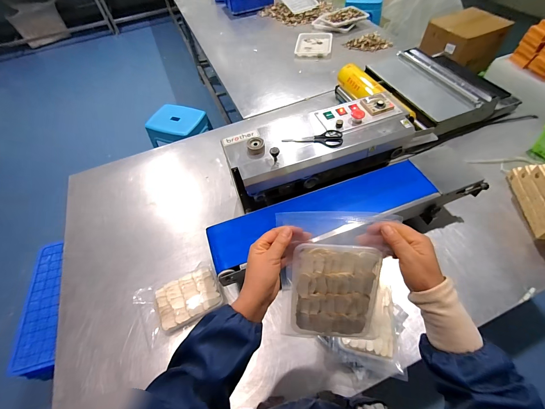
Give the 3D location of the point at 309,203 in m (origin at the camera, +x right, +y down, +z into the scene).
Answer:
(0.118, -0.002, 0.837)

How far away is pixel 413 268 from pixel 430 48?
235.5cm

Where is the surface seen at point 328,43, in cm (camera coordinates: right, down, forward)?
(31.0, -88.4, 143.0)

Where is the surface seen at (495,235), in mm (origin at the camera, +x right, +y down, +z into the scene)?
(665, 91, 774)

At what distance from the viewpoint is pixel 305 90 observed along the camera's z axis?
1.232m

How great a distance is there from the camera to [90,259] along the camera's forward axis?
809 millimetres

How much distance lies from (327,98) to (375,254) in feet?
3.169

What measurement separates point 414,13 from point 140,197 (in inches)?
97.86

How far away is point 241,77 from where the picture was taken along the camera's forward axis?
1.306 meters

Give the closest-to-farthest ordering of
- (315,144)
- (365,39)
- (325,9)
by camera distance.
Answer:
(315,144) → (365,39) → (325,9)

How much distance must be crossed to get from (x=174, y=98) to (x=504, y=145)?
249.2 cm

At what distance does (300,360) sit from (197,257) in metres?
0.415

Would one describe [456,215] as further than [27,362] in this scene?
No

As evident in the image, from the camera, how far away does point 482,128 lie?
1.009m

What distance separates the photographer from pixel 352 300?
16.48 inches

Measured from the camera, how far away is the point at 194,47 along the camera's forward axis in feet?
7.731

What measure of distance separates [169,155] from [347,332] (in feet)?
3.160

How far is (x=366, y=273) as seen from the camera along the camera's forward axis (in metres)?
0.403

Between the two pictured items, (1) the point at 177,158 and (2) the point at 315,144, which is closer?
(2) the point at 315,144

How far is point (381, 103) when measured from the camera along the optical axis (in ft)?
2.430

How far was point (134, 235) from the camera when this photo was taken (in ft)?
2.815

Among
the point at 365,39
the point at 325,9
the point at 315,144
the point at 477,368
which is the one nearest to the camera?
the point at 477,368

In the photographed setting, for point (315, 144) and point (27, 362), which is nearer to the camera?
point (315, 144)
